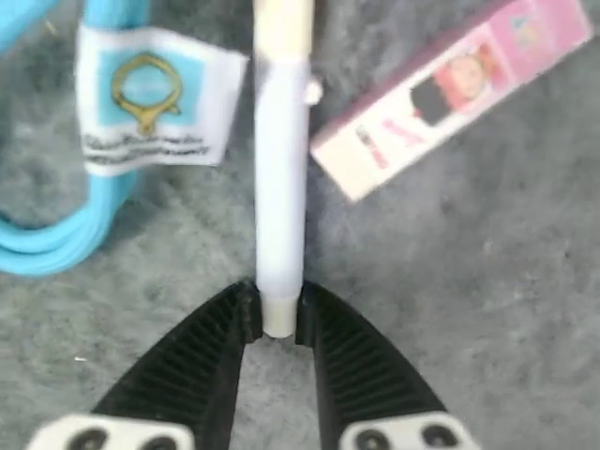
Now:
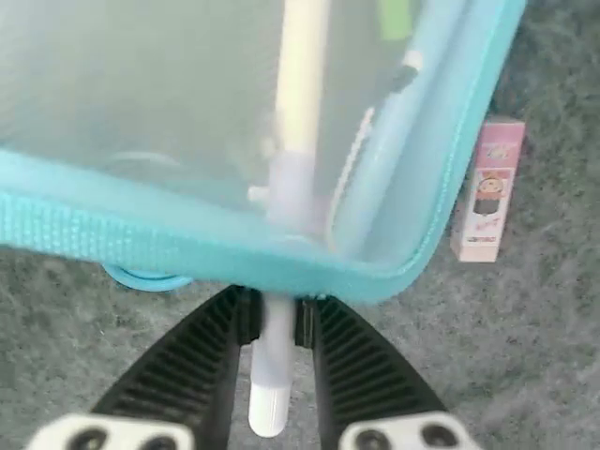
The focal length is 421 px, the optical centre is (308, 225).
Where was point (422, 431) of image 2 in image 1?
on the gripper
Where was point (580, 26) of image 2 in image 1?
out of view
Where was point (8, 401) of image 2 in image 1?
out of view
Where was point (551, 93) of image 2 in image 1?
out of view
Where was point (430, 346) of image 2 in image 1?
[440, 388]
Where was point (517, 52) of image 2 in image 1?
out of view
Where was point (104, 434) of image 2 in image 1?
on the gripper
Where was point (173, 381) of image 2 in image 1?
on the gripper
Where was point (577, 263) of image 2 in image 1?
out of view
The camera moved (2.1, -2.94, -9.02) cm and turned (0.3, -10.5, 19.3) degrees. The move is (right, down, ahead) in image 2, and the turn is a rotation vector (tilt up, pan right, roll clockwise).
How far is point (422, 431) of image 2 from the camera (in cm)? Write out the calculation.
Same point in image 1: it moves with the camera, so can't triangulate
Depth ≈ 7.6 cm
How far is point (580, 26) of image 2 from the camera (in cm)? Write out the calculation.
Same point in image 1: out of view, so can't triangulate
Depth ≈ 17.0 cm
